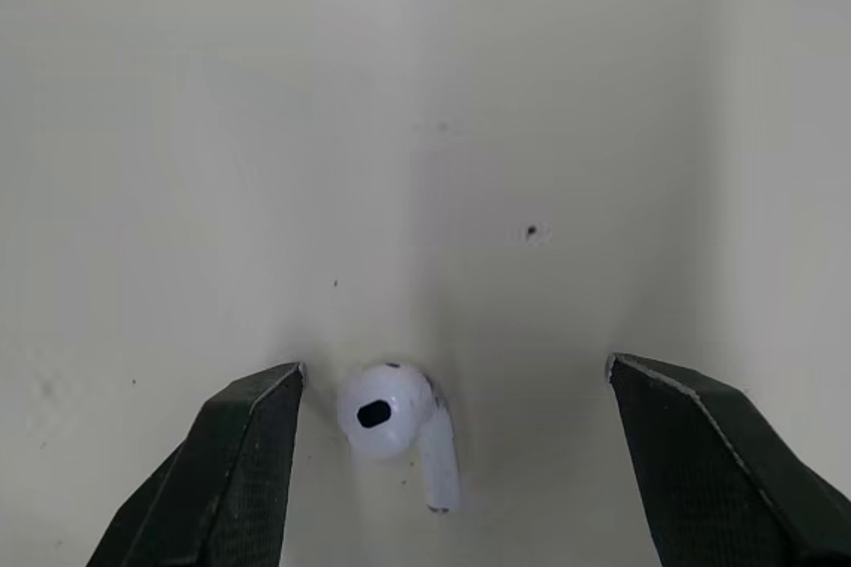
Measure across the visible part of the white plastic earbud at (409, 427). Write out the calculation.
Physical span ≈ 2.4 cm
Endpoints: (348, 379), (456, 464)
Span in pixels = √((456 − 348)² + (464 − 379)²) = 137 px
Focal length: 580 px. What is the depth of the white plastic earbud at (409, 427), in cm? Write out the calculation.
Depth = focal length × physical span ÷ span in pixels = 580 × 2.4 ÷ 137 = 10.2 cm
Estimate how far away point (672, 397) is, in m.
0.079
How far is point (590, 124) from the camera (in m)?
0.092
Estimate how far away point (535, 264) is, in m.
0.097
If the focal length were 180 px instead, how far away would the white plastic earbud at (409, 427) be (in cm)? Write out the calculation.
Depth = focal length × physical span ÷ span in pixels = 180 × 2.4 ÷ 137 = 3.2 cm
